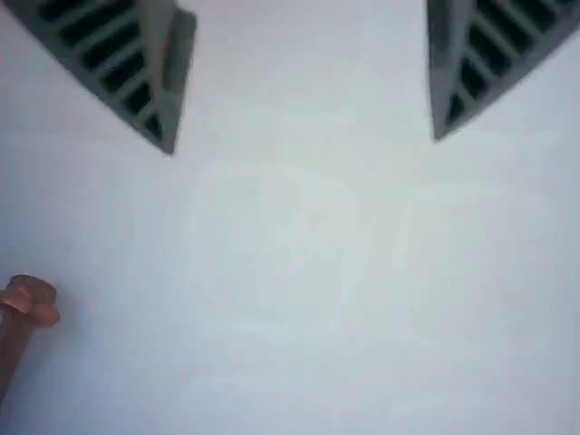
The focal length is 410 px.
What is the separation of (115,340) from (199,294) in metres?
0.065

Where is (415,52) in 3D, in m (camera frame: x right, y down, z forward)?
(0.088, -0.116, 0.288)

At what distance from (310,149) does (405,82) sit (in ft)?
0.266

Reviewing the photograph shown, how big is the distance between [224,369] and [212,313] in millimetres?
38

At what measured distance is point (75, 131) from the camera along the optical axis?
29.2cm

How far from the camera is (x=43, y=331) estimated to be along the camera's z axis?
0.286 metres

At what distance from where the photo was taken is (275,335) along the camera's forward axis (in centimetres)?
27.7

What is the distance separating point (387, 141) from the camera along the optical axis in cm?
28.4

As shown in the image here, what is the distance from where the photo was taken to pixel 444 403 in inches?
10.56

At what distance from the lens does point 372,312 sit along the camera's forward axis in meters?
0.275

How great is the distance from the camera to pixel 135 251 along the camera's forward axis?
0.286 metres

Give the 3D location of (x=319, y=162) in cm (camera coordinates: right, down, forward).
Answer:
(2.1, -3.9, 28.6)

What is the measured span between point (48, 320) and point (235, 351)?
0.115 meters

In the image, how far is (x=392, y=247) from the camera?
278 millimetres

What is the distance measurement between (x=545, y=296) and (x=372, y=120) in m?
0.164

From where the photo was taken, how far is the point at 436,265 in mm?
276

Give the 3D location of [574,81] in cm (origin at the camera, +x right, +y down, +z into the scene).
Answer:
(19.5, -9.4, 28.0)

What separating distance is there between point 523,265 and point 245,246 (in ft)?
0.613
